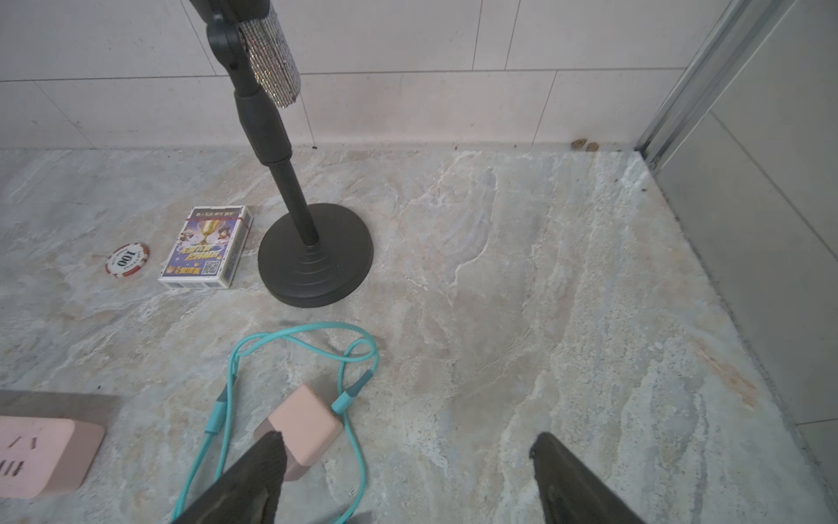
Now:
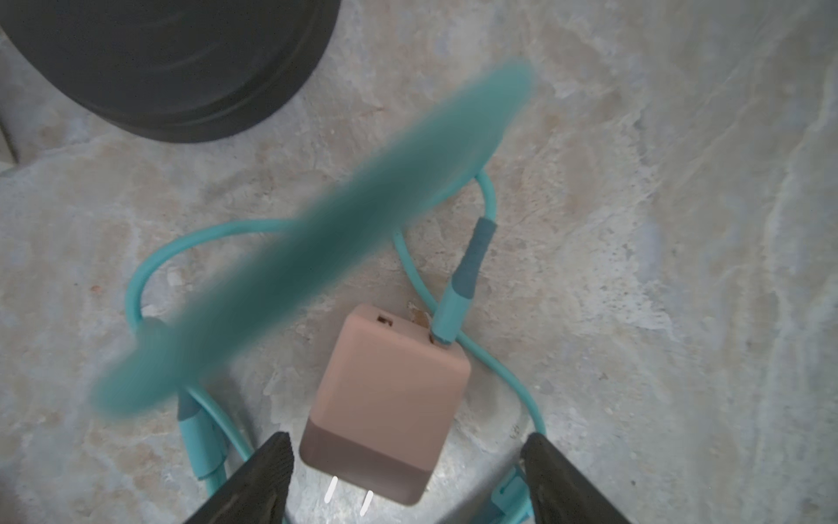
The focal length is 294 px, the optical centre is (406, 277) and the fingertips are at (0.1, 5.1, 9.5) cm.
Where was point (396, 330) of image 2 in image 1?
[317, 399]
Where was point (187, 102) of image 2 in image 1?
[295, 294]
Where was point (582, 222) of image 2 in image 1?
[418, 395]
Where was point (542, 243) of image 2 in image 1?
[399, 398]
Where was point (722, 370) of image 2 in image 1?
[468, 509]
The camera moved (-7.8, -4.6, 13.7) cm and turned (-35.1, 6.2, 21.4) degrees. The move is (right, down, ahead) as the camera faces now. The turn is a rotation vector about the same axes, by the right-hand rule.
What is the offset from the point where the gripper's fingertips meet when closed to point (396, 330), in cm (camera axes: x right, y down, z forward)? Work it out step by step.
In image 1: (317, 399)
Lens distortion: small, but non-square pixels can throw off triangulation
Depth by eye ≈ 8.6 cm
Right of the camera = (x - centre x) × depth / focal length = (396 - 406) × 8.6 / 294 = -0.3 cm
Down from the camera = (y - centre y) × depth / focal length = (330 - 277) × 8.6 / 294 = 1.6 cm
Offset = (right, down, depth) - fingertips = (-0.3, 1.6, 8.6) - (0.1, 5.1, 9.5) = (-0.4, -3.5, -0.9) cm
If I closed now, would that point be between the fingertips? no
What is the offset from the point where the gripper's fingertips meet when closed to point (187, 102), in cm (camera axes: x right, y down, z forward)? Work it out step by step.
In image 1: (295, 294)
Lens distortion: small, but non-square pixels can throw off triangulation
Depth by eye ≈ 9.4 cm
Right of the camera ≈ -7.0 cm
Down from the camera ≈ -5.3 cm
Offset = (right, down, depth) - fingertips = (-7.0, -5.3, 9.4) - (0.1, 5.1, 9.5) = (-7.1, -10.4, -0.1) cm
If I closed now, would that point be between the fingertips? no
